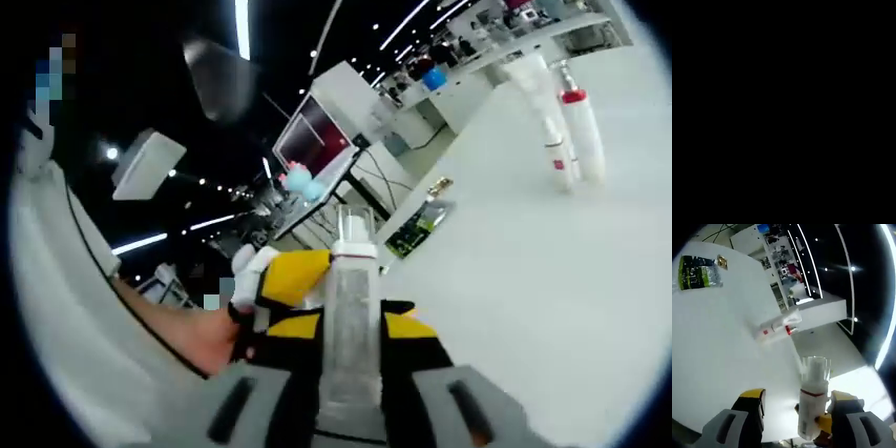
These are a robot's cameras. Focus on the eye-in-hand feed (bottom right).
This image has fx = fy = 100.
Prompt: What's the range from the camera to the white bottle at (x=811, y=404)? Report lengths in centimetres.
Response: 8.4 centimetres

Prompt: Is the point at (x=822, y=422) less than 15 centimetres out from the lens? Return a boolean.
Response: true

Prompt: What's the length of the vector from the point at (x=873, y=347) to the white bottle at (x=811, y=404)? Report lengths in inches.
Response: 123.9 inches

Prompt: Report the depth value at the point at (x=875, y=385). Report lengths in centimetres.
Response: 150.5 centimetres

